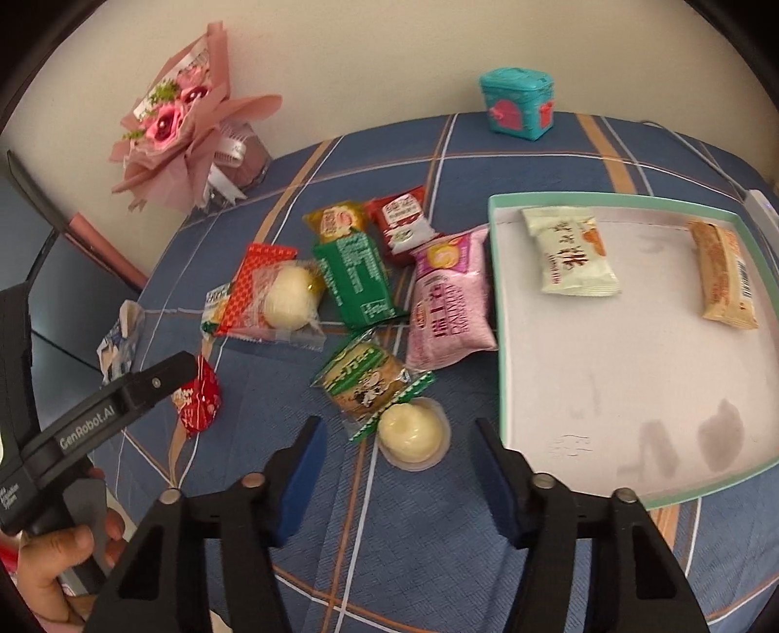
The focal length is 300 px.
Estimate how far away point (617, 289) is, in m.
0.17
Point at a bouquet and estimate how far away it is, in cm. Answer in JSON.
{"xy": [209, 143], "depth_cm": 29.0}
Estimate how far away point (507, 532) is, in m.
0.07
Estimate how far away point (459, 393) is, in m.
0.19
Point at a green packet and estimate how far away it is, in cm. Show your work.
Position in the image: (350, 262)
Opposite edges: (339, 238), (375, 323)
Size in pixels = √((375 - 339)² + (323 - 238)²) = 92 px
Real size ≈ 6.8 cm
Distance = focal length × real size / size in pixels = 300 × 6.8 / 92 = 22.2 cm
